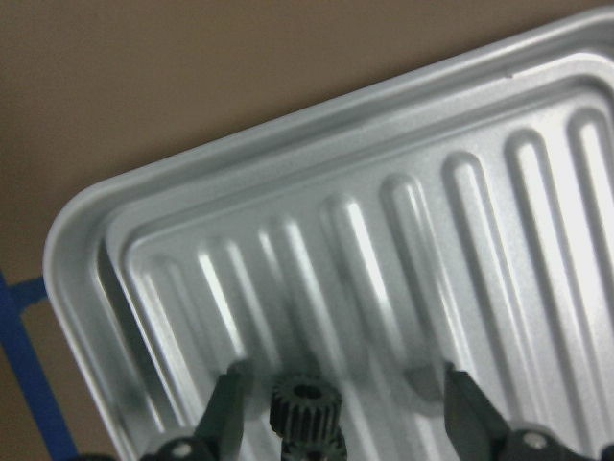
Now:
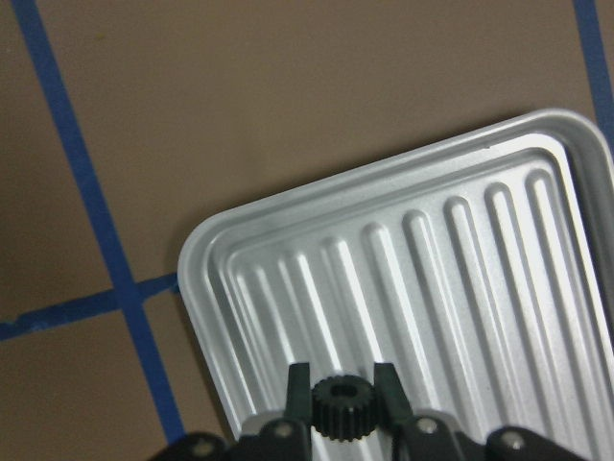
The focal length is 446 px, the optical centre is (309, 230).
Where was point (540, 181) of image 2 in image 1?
[590, 127]
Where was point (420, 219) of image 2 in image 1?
[408, 187]
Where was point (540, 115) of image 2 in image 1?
[590, 20]
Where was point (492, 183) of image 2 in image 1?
[517, 131]
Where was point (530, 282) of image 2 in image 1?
[572, 279]
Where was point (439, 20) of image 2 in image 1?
out of view
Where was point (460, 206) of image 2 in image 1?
[468, 167]
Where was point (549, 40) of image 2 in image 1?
out of view
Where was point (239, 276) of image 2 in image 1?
[146, 274]
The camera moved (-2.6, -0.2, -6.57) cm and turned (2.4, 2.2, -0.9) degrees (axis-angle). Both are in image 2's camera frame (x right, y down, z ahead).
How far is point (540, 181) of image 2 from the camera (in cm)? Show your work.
In image 1: (590, 127)
Lens distortion: small
With the camera's turn undone = (590, 127) rotated by (-2.4, -2.2, 0.9) degrees = (566, 153)
Shift in y = 153 − 181 = -28 px
Pixels from centre = 153 − 230 = -77 px
Depth = (focal length × move down − pixels from centre × move ahead) / shift = (446 × (-0.2) − (-77) × (-6.57)) / (-28) = (-89.2 − 505.89) / (-28) = -595.09 / (-28) = 21.3 cm
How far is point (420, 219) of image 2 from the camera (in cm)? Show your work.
In image 1: (408, 187)
Lens distortion: small
With the camera's turn undone = (408, 187) rotated by (-2.4, -2.2, 0.9) degrees = (390, 207)
Shift in x = 390 − 420 = -30 px
Pixels from centre = 390 − 309 = 81 px
Depth = (focal length × move right − pixels from centre × move ahead) / shift = (446 × (-2.6) − 81 × (-6.57)) / (-30) = (-1159.6 − (-532.17)) / (-30) = -627.43 / (-30) = 20.9 cm
